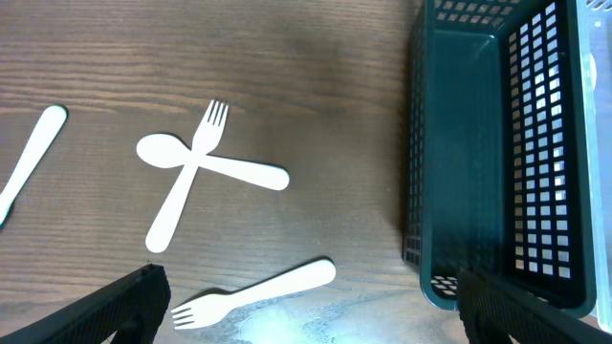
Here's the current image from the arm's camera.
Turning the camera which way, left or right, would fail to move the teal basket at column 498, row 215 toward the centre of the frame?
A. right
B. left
B. left

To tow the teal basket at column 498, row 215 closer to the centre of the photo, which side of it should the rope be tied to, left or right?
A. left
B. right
A. left

